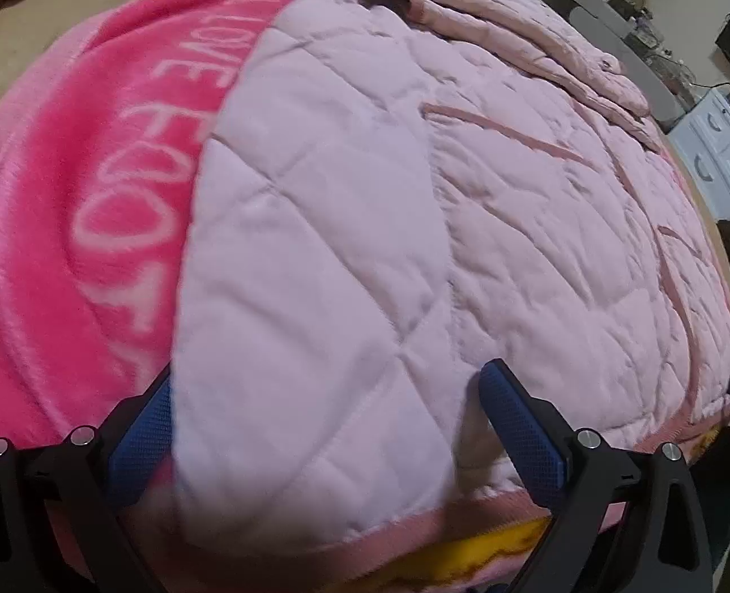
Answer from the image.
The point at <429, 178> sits thirteen centimetres from the camera.
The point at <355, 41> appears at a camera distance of seventeen centimetres.
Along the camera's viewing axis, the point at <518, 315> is twelve centimetres out.
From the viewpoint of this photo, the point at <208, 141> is twelve centimetres away.
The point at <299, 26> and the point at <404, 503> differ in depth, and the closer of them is the point at <404, 503>.
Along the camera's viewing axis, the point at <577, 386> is eleven centimetres out.
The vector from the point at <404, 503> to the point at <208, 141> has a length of fourteen centimetres.
